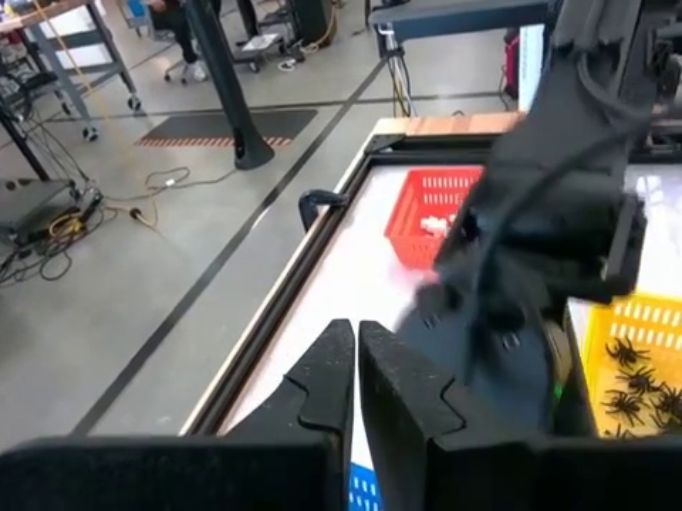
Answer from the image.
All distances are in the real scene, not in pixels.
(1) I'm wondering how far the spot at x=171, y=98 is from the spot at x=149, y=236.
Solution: about 2.37 metres
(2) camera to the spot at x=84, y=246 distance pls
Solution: about 2.59 metres
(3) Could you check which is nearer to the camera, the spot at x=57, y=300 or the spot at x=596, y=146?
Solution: the spot at x=596, y=146
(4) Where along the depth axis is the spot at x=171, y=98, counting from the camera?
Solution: about 4.35 metres
